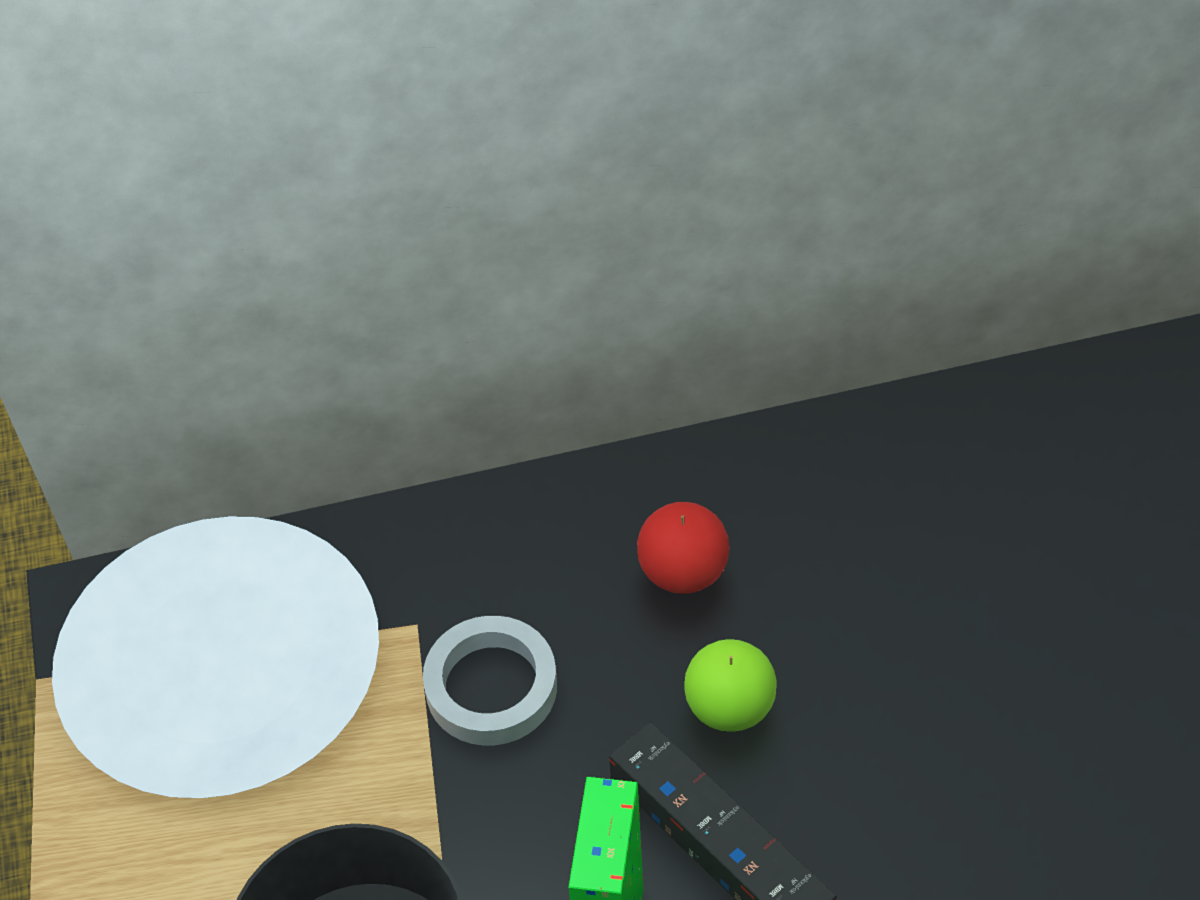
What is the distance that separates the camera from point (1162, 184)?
201.9cm

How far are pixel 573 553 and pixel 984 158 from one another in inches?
22.42

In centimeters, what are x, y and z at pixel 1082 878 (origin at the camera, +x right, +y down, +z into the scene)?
(36.4, 32.4, 152.8)

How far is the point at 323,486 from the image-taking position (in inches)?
81.75

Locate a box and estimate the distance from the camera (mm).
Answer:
(608, 843), 1369 mm

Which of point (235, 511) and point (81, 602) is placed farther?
point (235, 511)

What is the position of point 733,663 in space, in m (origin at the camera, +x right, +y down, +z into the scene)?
(0.104, 0.166, 1.575)

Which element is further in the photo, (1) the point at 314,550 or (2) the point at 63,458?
(2) the point at 63,458

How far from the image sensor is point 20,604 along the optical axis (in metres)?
2.81

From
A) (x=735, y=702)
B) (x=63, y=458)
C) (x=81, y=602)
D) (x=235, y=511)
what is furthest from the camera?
(x=235, y=511)

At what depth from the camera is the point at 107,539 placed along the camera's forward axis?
2.06 m

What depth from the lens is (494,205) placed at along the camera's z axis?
1816 mm

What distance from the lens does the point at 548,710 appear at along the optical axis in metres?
1.63

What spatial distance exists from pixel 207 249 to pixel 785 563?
1.880 ft

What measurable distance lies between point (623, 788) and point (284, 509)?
0.80 metres

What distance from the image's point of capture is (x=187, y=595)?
1.71 metres

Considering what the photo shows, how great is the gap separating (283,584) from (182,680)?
11.7cm

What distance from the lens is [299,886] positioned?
151.2 centimetres
